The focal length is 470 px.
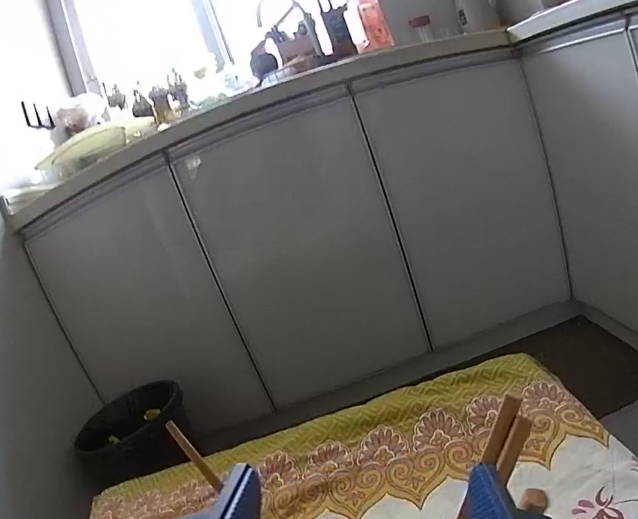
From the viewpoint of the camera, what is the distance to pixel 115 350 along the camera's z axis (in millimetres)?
1019

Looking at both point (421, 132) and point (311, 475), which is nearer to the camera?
point (311, 475)

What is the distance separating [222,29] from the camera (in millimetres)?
1529

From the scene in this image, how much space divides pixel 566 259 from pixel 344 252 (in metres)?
0.563

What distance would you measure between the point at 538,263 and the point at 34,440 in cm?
117.8

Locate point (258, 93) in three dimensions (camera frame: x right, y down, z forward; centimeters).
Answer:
(-12.8, -34.5, 93.1)

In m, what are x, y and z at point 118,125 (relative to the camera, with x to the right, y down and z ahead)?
(-0.527, -0.371, 1.138)

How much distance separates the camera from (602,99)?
0.731 m

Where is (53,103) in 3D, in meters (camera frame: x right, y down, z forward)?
(-0.881, -0.560, 1.340)

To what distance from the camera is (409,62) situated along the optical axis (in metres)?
0.941

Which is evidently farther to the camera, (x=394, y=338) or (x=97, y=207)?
(x=394, y=338)

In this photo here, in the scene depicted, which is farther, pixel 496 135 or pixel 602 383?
pixel 496 135

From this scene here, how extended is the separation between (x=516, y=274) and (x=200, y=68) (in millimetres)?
1201

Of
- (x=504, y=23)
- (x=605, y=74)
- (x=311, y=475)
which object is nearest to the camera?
(x=311, y=475)

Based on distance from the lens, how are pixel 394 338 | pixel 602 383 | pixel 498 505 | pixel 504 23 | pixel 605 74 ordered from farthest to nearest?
1. pixel 504 23
2. pixel 394 338
3. pixel 602 383
4. pixel 605 74
5. pixel 498 505

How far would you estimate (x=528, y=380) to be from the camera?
0.479 m

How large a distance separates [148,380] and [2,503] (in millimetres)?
497

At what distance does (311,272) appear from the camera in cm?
102.5

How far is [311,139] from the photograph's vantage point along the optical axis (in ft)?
3.175

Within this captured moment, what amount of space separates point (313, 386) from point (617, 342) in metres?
0.757

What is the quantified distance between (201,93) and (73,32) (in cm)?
62.4

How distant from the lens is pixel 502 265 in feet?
3.490

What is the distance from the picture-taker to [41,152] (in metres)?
1.180
